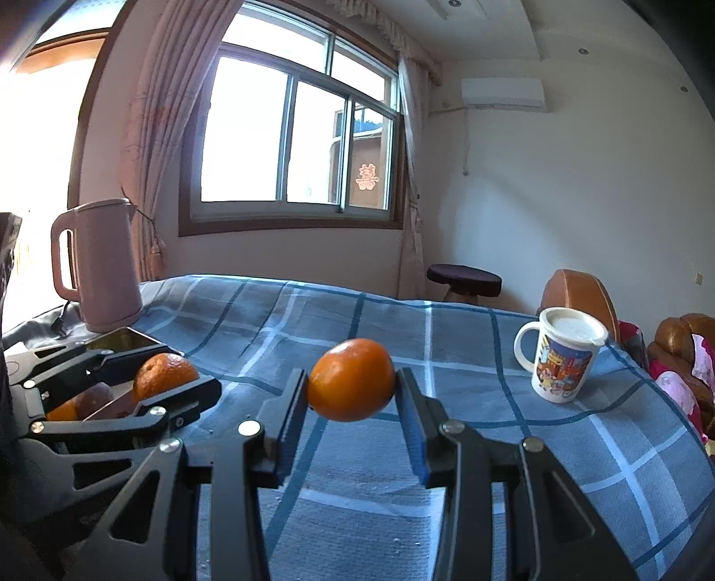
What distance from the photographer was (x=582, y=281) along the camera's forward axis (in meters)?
0.95

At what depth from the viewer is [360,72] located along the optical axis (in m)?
1.66

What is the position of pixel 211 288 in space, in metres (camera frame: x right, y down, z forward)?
(-0.246, -0.030, 0.444)

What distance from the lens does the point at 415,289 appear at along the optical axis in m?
2.49

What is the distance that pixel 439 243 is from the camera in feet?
8.22

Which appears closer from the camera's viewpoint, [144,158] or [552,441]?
[552,441]

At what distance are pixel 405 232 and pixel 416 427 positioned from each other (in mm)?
2484

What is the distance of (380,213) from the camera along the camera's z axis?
2.21 m

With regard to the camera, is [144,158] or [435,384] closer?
[435,384]

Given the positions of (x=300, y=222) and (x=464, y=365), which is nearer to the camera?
(x=464, y=365)

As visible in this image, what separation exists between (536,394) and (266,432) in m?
0.34

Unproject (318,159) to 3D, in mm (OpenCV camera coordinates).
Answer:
(-205, -984, 1642)

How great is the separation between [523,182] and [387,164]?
1.21 m

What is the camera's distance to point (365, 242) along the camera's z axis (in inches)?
81.20

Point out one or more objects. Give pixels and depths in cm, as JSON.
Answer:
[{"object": "white cartoon mug", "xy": [563, 358], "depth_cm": 23.2}, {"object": "tin", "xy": [121, 342], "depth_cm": 26.2}]

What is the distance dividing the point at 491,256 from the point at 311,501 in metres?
2.48

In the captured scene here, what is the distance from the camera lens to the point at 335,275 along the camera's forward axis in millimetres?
1900

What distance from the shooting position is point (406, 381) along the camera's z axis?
0.335ft
